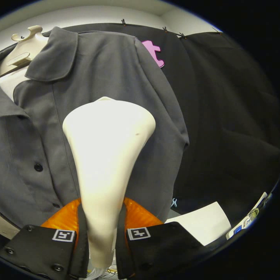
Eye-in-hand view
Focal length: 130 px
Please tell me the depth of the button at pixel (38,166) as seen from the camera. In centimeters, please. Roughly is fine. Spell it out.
fifteen centimetres
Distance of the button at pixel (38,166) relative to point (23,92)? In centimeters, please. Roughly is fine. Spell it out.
fourteen centimetres
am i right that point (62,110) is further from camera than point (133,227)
yes
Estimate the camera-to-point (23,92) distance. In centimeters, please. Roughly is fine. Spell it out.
eleven centimetres
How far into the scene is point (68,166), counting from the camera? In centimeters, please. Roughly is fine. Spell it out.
sixteen centimetres
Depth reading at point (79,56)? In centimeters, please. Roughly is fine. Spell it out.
thirteen centimetres
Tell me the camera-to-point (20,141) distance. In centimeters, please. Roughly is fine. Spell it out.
thirteen centimetres
